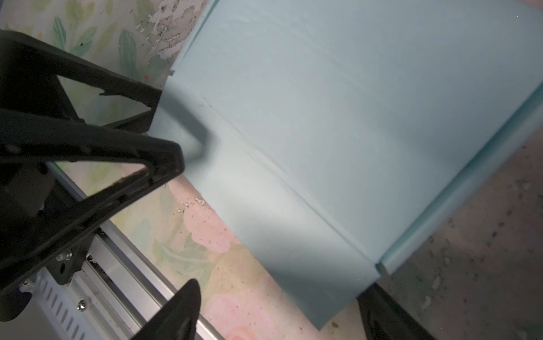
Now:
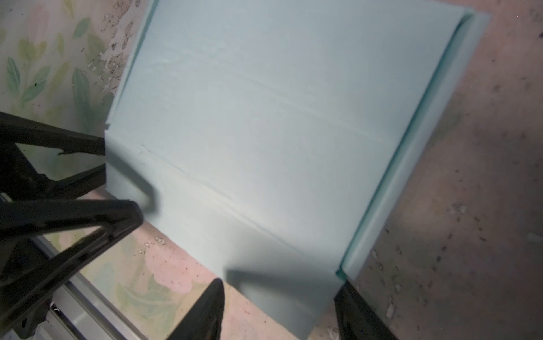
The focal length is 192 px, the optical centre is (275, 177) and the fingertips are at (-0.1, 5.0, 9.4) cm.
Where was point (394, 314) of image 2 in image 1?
[440, 285]
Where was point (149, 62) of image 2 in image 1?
[225, 17]
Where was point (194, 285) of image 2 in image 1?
[232, 246]
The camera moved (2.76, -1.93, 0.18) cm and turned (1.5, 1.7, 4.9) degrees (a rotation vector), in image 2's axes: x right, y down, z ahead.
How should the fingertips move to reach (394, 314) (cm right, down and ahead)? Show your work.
Match in image 1: (440, 285)
Lens distortion: small
Without the rotation = (440, 285) rotated by (-1.5, -1.7, -4.9) degrees = (441, 275)
Shift in x = 441 − 394 = 47 px
Pixels from centre = 441 − 275 = 166 px
Depth = (focal length × move right − pixels from centre × move ahead) ÷ shift = (192 × 2.76 − 166 × 0.18) ÷ 47 = (529.92 − 29.88) ÷ 47 = 500.04 ÷ 47 = 10.6 cm
Right of the camera ≈ 6.5 cm
Down from the camera ≈ 7.0 cm
Offset = (right, down, depth) − fingertips = (6.5, 7.0, 10.6) − (-0.1, 5.0, 9.4) = (6.6, 2.0, 1.2) cm
Between the fingers? no
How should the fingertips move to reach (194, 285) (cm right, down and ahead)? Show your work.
Match in image 1: (232, 246)
Lens distortion: small
Without the rotation = (232, 246) rotated by (-1.5, -1.7, -4.9) degrees = (232, 256)
Shift in x = 232 − 194 = 38 px
Pixels from centre = 232 − 275 = -43 px
Depth = (focal length × move right − pixels from centre × move ahead) ÷ shift = (192 × 2.76 − (-43) × 0.18) ÷ 38 = (529.92 − (-7.74)) ÷ 38 = 537.66 ÷ 38 = 14.1 cm
Right of the camera ≈ -6.1 cm
Down from the camera ≈ 7.4 cm
Offset = (right, down, depth) − fingertips = (-6.1, 7.4, 14.1) − (-0.1, 5.0, 9.4) = (-6.0, 2.4, 4.7) cm
Between the fingers? no
